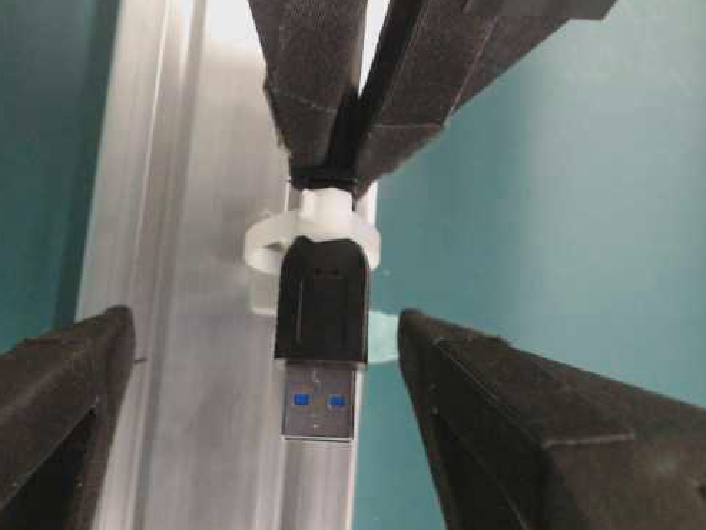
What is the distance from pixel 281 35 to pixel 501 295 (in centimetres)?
11.9

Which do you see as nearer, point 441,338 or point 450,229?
point 441,338

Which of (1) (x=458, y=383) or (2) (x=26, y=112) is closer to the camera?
(1) (x=458, y=383)

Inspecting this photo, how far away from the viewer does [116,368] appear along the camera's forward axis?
14.1 centimetres

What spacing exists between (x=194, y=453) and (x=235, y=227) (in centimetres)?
5.0

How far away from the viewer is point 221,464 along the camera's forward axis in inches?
7.29

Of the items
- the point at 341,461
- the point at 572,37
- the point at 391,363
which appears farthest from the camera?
the point at 572,37

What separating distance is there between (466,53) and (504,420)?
0.163 feet

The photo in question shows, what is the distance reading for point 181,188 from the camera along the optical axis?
0.650 feet

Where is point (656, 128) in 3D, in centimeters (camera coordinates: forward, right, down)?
(23.7, 7.7, -3.5)

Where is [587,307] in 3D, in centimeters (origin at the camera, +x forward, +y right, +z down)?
(22.3, 5.6, 1.0)

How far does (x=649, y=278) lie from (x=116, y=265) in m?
0.128

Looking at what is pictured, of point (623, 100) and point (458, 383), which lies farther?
point (623, 100)

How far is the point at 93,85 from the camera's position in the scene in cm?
21.9

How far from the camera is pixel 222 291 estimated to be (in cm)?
19.5

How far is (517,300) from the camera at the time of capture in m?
0.221

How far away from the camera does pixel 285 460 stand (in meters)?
0.186

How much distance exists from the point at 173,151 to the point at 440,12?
100 millimetres

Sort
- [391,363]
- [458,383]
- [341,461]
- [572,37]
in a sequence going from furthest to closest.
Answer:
[572,37], [391,363], [341,461], [458,383]

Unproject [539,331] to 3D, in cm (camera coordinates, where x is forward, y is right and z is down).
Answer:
(22.0, 4.4, 1.6)

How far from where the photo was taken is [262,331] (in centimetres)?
19.6

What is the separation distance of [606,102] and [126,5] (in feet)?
0.397

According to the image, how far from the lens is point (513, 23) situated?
117mm
